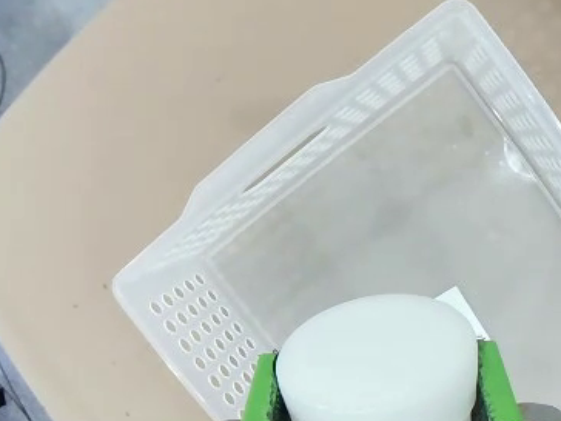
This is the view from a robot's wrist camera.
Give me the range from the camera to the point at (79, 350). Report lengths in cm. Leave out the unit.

37.8

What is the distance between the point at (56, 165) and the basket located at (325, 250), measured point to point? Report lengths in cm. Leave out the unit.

19.1

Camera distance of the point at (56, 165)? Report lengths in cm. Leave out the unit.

35.8

